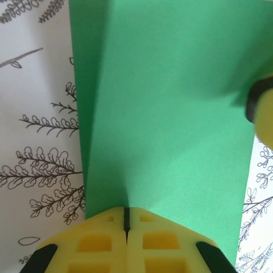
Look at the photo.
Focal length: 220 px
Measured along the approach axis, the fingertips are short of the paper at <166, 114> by 1.3cm.
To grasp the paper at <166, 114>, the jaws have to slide right.
